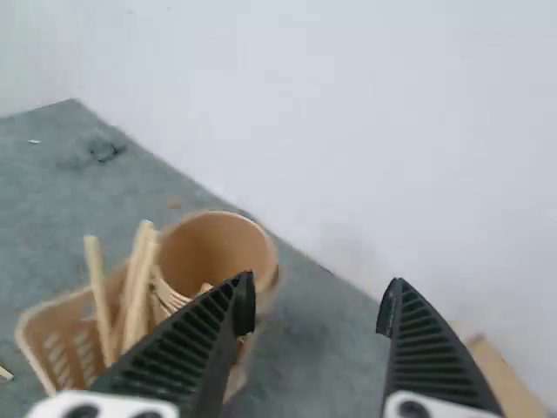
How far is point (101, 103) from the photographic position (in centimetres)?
62.6

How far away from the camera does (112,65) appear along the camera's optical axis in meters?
0.568

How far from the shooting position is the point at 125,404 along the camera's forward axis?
7.2 cm

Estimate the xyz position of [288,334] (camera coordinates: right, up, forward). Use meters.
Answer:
(0.014, -0.133, 0.409)

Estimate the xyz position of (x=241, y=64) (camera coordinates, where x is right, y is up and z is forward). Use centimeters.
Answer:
(-3.7, 15.8, 44.3)

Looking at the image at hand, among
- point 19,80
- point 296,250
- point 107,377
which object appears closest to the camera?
point 107,377

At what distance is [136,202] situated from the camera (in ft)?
1.687

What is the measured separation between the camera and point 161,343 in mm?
92

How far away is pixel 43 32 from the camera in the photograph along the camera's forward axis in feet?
2.051

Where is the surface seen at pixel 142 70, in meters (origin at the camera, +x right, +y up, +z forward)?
(-0.180, 0.183, 0.537)

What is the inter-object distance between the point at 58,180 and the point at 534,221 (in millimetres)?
539

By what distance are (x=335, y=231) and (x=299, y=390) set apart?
0.182 metres

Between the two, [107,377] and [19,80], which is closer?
[107,377]

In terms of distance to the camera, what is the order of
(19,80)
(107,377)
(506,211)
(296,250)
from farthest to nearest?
(19,80), (296,250), (506,211), (107,377)

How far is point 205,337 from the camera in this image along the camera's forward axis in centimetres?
9.8

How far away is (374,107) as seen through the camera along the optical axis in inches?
14.96

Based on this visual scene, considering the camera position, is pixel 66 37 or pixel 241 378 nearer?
pixel 241 378

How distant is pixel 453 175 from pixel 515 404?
22.3 cm

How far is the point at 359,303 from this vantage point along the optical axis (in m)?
0.453

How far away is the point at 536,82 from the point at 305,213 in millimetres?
268

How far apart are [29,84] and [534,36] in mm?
758

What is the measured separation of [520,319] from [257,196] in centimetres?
32.1

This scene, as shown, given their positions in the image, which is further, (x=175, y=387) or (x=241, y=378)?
(x=241, y=378)
